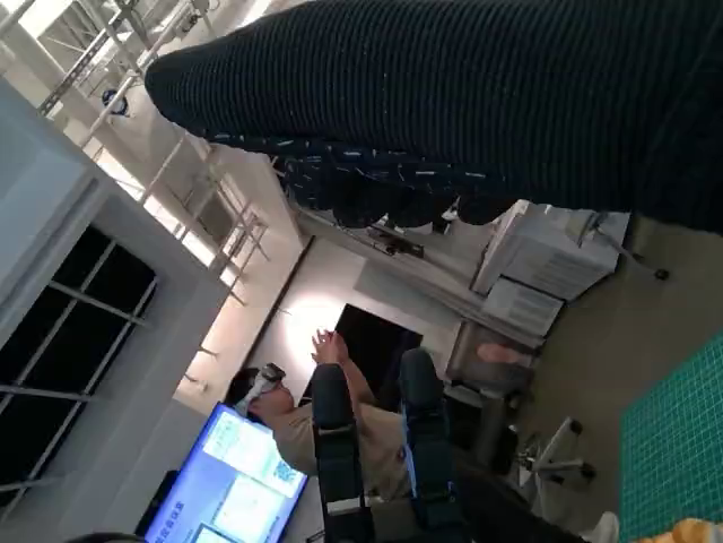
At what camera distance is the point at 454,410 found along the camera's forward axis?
2.822 m

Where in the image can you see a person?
(306, 420)

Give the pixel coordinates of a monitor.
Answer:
(243, 476)
